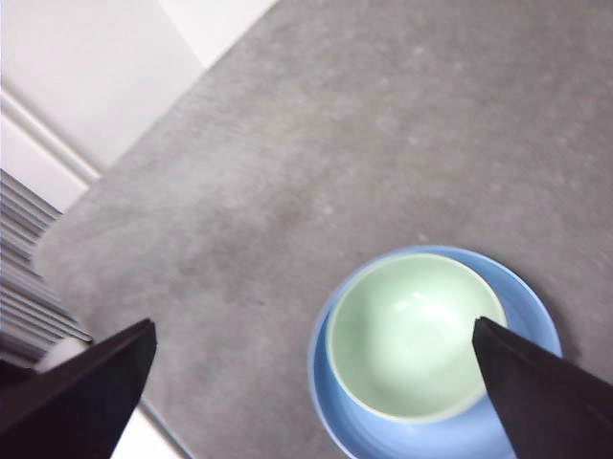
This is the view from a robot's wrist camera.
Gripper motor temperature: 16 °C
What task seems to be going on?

The gripper seems to be stacking or picking up colored dishes.

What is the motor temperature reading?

16 °C

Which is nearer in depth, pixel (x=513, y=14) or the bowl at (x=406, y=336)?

bowl at (x=406, y=336)

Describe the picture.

A pale green dish sits inside a larger blue dish on a mottled grey-brown surface, with two dark gripper fingers at the bottom corners and a blurry white and metallic area at the left.

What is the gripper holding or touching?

Its right finger overlaps the dishes in view, but it's unclear whether it is touching or holding them.

